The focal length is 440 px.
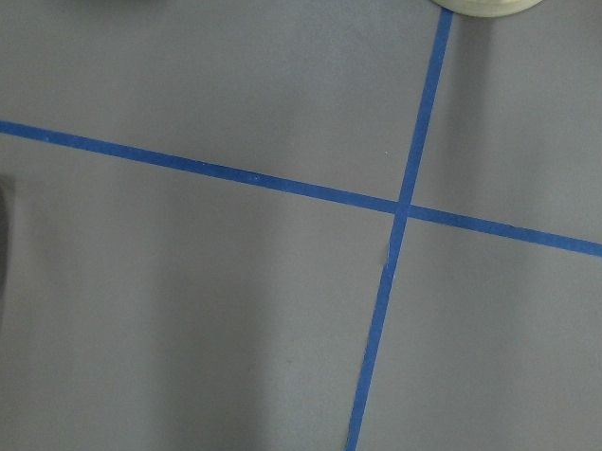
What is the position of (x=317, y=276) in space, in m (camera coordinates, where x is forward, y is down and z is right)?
(0.349, 0.040, 0.013)

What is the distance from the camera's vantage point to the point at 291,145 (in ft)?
1.129

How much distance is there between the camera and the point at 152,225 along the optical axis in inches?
13.78

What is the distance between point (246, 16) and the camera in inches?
13.39

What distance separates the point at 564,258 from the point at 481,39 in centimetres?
18.3

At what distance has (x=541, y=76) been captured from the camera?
33.7cm

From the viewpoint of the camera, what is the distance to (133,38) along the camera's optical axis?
1.126 feet

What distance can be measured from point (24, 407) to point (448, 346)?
13.76 inches

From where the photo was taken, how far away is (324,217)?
346mm

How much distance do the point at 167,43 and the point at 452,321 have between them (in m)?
0.314

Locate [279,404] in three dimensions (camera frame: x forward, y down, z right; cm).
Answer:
(35.4, 14.4, -1.8)

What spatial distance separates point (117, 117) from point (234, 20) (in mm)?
120

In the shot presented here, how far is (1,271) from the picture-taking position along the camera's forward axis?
354mm

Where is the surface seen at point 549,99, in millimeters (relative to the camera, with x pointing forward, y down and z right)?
(337, -98, 192)

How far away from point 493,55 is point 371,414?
29.8 centimetres

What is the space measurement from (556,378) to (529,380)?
0.021m

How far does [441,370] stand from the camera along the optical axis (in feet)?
1.147

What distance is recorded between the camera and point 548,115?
338 millimetres
